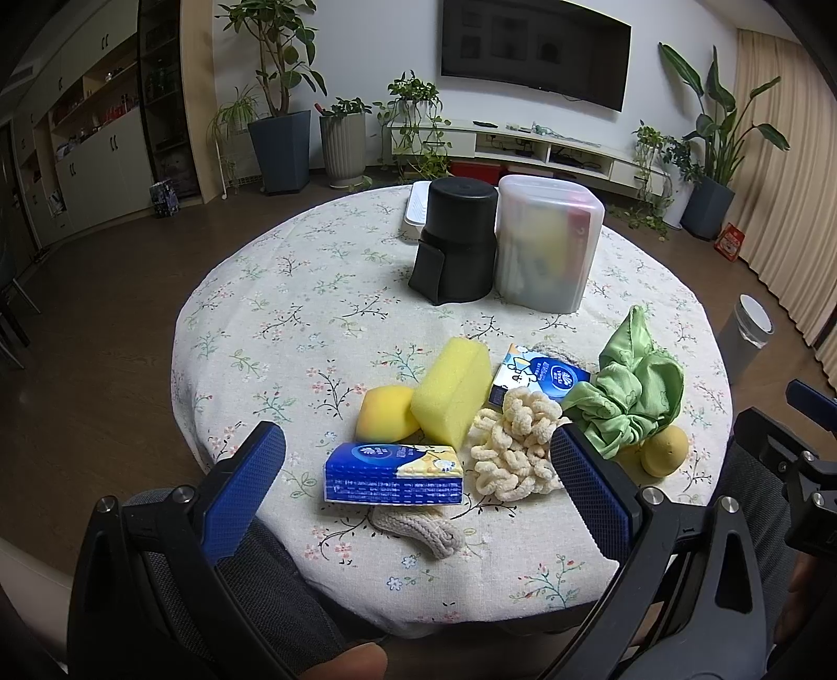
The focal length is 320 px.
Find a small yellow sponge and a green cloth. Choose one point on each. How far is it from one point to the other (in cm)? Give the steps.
Small yellow sponge: pixel (451, 393), depth ≈ 19.3 cm
Green cloth: pixel (634, 395), depth ≈ 17.0 cm
Offset in the image plane ≈ 11.9 cm
Depth offset = 19.3 − 17.0 = 2.3 cm
Distance = √(offset in the image plane² + depth offset²) = √(11.9² + 2.3²) = 12.1 cm
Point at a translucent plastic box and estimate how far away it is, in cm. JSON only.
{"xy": [550, 221], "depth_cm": 26.7}
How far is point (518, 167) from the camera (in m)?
1.886
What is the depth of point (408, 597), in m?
0.138
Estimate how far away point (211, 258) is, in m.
1.323
